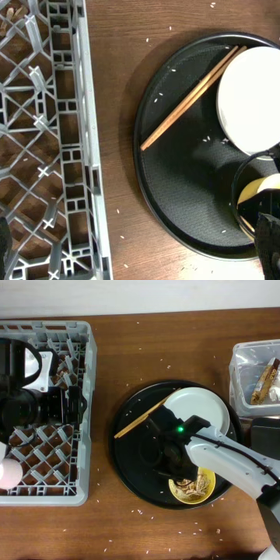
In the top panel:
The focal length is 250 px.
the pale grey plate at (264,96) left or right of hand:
Right
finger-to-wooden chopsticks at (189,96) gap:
33.0 centimetres
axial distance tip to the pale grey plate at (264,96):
35.5 centimetres
